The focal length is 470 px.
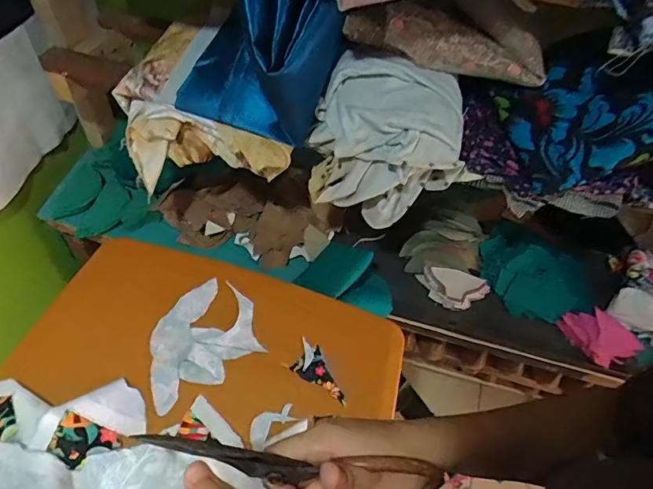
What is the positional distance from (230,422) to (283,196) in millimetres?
454

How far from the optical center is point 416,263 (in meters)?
0.820

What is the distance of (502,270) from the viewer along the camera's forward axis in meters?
0.822

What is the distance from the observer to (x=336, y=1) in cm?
48.8

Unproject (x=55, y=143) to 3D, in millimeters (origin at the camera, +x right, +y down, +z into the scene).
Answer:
(-537, -201, 907)

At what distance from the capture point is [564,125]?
582mm

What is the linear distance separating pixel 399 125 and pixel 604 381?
55.3cm

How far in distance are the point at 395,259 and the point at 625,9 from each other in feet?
1.595

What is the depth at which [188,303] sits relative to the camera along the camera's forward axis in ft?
2.112

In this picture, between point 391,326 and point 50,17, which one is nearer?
point 391,326

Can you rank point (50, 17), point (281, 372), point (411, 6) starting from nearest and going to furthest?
point (411, 6) → point (281, 372) → point (50, 17)

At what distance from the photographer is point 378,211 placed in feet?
2.133

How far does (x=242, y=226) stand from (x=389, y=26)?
17.17 inches

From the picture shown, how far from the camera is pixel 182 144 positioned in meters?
0.655

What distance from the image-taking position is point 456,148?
58.4 centimetres

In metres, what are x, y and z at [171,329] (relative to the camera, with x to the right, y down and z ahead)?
(-0.208, 0.114, 0.624)

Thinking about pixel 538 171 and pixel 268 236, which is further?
pixel 268 236

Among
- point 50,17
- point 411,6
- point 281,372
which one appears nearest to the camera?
point 411,6

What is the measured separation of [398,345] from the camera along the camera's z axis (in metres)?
0.640

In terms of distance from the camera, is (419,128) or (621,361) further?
(621,361)

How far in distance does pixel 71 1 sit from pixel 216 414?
680 millimetres

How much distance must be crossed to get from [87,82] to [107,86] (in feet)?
0.111

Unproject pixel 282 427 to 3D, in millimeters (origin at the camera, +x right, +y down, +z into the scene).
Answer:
(-53, 217, 560)
